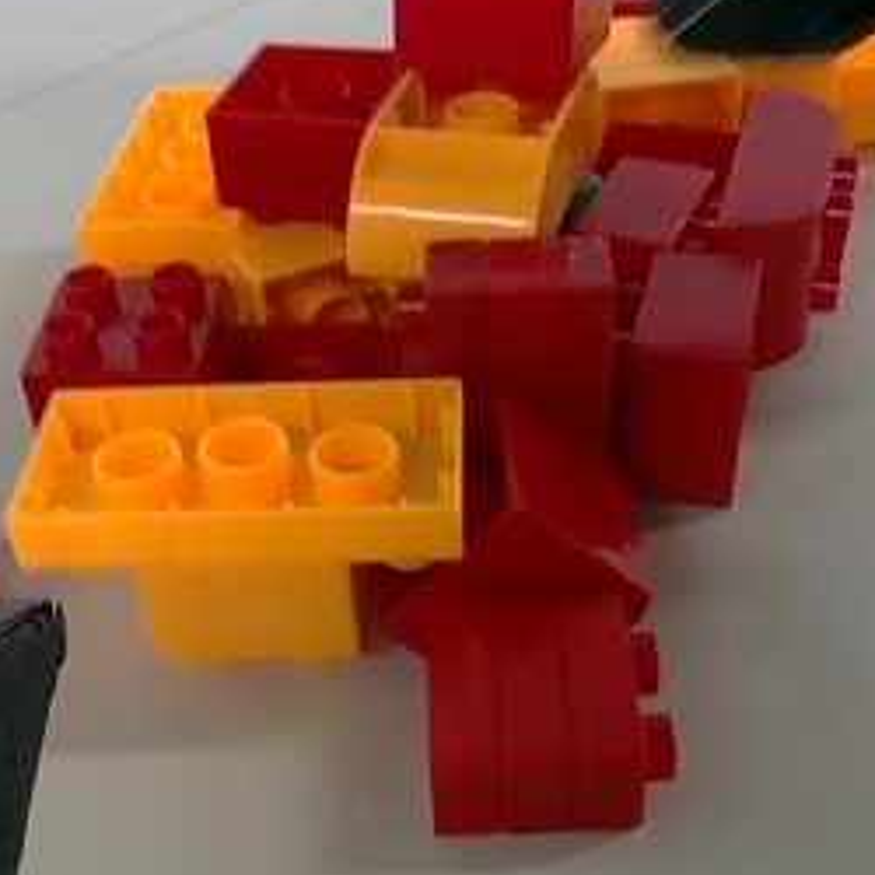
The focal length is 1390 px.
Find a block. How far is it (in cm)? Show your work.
Pixel: (498, 5)
Opposite edges: (398, 6), (611, 18)
Apparent size = sqrt((611 - 398)^2 + (18 - 6)^2) = 213 px
Actual size ≈ 3.6 cm
Depth = focal length * actual size / apparent size = 1390 * 3.6 / 213 = 23.5 cm
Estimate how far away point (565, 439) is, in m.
0.205
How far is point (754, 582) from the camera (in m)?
0.213
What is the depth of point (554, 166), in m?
0.214
